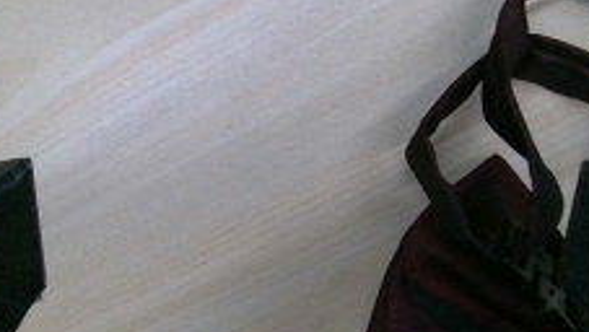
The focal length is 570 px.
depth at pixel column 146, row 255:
0.158 m
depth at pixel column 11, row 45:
0.173 m
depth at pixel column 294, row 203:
0.157 m
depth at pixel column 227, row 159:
0.161 m
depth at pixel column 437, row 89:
0.159 m
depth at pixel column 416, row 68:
0.160 m
